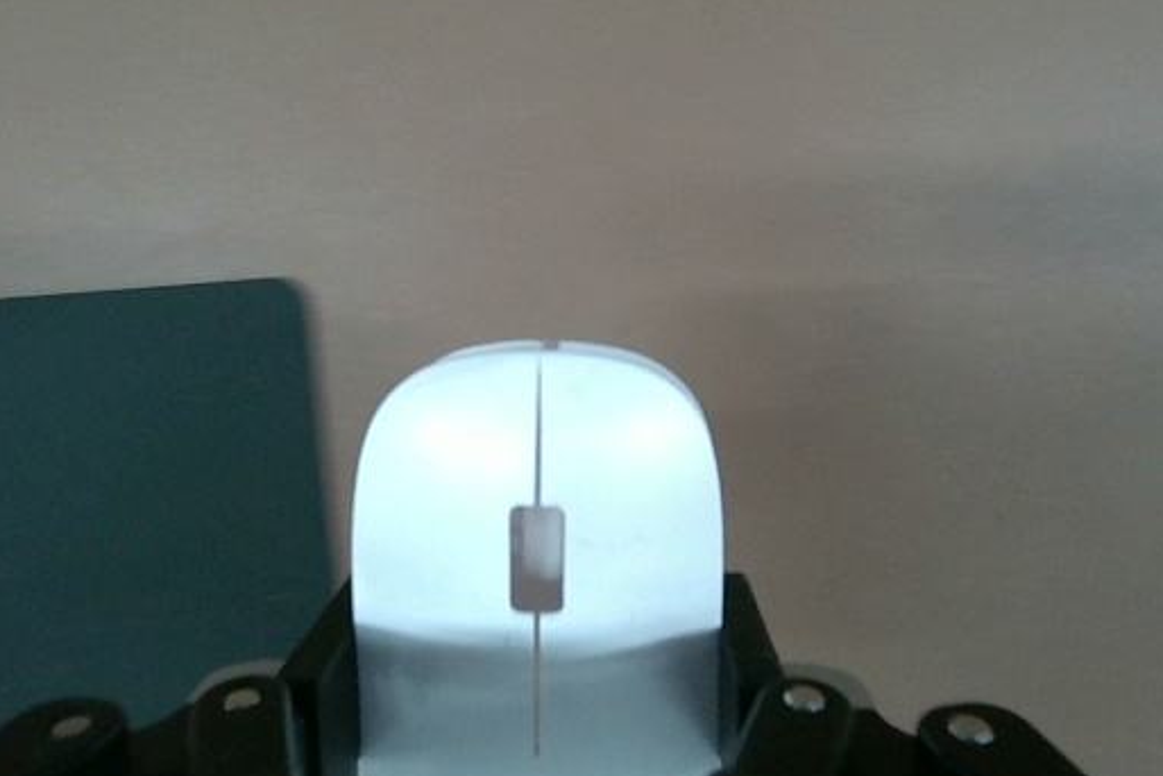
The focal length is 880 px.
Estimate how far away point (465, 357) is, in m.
0.134
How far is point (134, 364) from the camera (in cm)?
28.7
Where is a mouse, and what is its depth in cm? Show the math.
Pixel: (540, 529)
Edge pixels: (352, 593), (722, 593)
Span in pixels = 722 - 352 = 370 px
True span ≈ 5.5 cm
Depth = focal length × true span / span in pixels = 880 × 5.5 / 370 = 13.1 cm
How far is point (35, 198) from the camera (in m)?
0.284
